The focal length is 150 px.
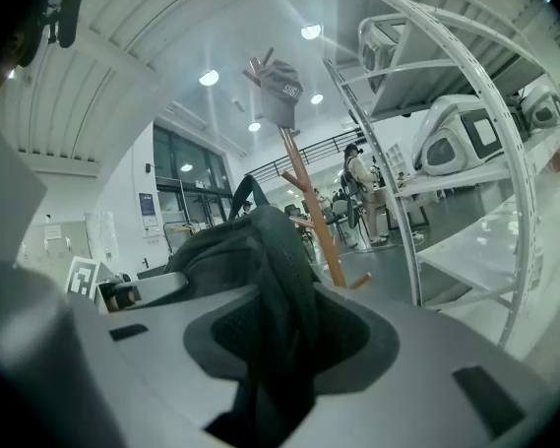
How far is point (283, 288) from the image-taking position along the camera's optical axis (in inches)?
3.69

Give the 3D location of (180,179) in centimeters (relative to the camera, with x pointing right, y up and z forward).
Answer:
(-271.9, 115.3, 355.7)

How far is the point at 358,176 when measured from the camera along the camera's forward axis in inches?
69.79

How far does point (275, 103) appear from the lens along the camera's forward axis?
34.7cm

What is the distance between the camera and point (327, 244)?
0.384 metres

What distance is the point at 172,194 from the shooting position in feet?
10.827

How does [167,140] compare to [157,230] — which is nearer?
[157,230]

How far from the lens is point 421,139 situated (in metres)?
0.346

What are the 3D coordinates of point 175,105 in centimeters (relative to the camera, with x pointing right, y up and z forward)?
(-289.0, 308.1, 285.7)

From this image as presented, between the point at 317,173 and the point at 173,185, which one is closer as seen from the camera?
the point at 173,185

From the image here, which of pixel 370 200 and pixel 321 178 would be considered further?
pixel 321 178

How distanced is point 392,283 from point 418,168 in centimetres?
95.3

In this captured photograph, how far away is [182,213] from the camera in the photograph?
3419mm

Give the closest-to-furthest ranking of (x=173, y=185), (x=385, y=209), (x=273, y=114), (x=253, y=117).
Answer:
(x=273, y=114), (x=385, y=209), (x=173, y=185), (x=253, y=117)

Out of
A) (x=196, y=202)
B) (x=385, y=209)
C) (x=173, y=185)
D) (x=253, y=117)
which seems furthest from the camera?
(x=253, y=117)

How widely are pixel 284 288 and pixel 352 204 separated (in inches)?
80.11

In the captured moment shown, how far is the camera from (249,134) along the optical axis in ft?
17.517

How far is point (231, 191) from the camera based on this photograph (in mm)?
5774

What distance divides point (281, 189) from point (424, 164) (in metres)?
5.700

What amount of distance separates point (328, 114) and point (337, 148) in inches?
57.77

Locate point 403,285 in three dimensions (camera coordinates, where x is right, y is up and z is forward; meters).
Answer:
(0.925, -0.488, 0.885)

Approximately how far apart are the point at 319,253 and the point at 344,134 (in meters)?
5.065

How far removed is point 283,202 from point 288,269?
5.791m
